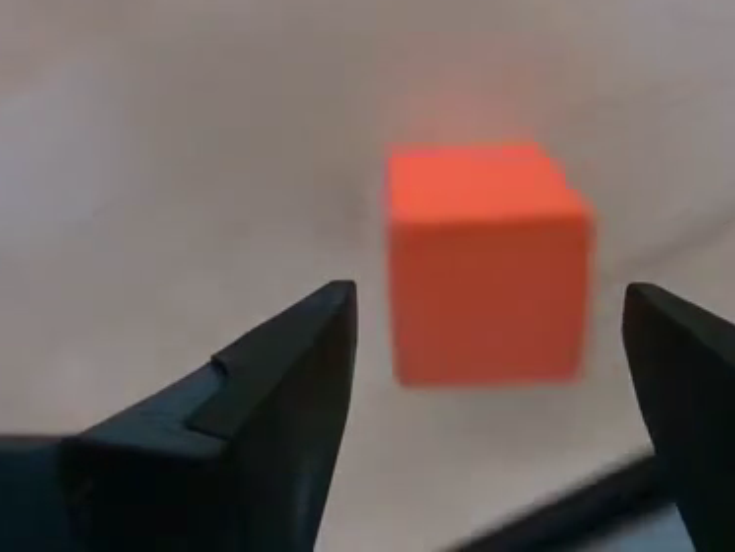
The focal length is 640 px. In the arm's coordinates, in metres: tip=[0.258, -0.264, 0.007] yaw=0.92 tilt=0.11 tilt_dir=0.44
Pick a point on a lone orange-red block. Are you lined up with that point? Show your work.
Lone orange-red block: pixel (483, 261)
Going straight down, the gripper lands at: (503, 314)
Gap right in the image ≈ -0.006 m
Gap up in the image ≈ 0.017 m
Image right, in the arm's axes = (cos(yaw), sin(yaw)) = (cos(0.92), sin(0.92)) = (0.606, 0.796)
Image up, in the arm's axes = (-sin(yaw), cos(yaw)) = (-0.796, 0.606)
Move = gap right · image right + gap up · image up = -0.006 · (0.606, 0.796) + 0.017 · (-0.796, 0.606) = (-0.017, 0.006) m
Target = tip + move = (0.258, -0.264) + (-0.017, 0.006) = (0.241, -0.258) m
Length of the move = √((-0.017)² + 0.006²) = 0.018 m
Lined up (within 0.02 m)? 0.018 < 0.02, so yes
